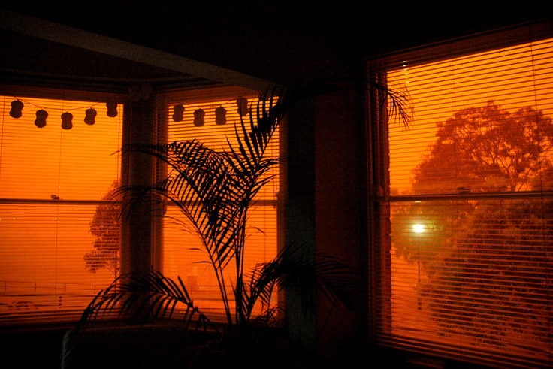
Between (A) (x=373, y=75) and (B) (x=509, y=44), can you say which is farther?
(A) (x=373, y=75)

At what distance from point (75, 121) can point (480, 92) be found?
9.02ft

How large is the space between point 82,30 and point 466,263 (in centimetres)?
219

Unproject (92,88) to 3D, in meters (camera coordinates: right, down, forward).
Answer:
(-1.38, -0.72, 3.50)

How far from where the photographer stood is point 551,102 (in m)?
2.34

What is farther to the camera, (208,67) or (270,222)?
(270,222)

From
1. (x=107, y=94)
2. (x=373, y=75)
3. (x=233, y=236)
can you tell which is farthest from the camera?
(x=107, y=94)

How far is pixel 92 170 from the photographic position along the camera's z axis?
136 inches

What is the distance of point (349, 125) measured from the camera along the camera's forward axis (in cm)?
292

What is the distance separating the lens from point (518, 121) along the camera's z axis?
2418 mm

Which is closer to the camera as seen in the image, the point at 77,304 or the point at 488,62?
the point at 488,62

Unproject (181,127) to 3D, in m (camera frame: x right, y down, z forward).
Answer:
(-0.71, -0.43, 3.49)

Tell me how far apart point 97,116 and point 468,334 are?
9.50 ft

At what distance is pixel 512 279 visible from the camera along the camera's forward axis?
2391 millimetres

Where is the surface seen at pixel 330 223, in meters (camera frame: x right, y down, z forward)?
(0.32, 0.23, 2.74)

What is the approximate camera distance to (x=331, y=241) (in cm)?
274

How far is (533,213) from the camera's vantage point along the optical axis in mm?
2359

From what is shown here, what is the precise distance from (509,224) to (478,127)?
540 millimetres

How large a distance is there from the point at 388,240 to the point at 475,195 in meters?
0.57

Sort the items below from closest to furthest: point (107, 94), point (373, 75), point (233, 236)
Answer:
point (233, 236) < point (373, 75) < point (107, 94)

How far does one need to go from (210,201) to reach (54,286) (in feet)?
5.66

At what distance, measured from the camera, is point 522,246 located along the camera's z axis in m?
2.38

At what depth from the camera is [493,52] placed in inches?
99.6
